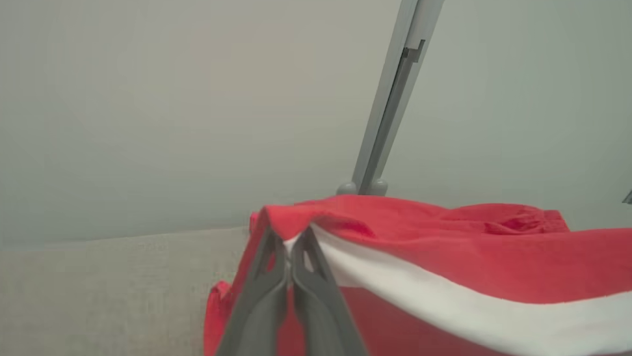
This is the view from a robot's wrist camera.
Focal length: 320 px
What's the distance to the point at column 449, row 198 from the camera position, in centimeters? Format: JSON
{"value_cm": 77.9}

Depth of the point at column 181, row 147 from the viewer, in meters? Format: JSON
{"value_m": 0.475}

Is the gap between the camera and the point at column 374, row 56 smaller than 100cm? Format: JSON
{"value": true}

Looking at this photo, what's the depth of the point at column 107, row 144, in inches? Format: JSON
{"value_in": 17.0}

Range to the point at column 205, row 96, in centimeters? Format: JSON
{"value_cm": 45.2}

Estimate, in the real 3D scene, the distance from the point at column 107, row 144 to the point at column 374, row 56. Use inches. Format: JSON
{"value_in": 16.4}

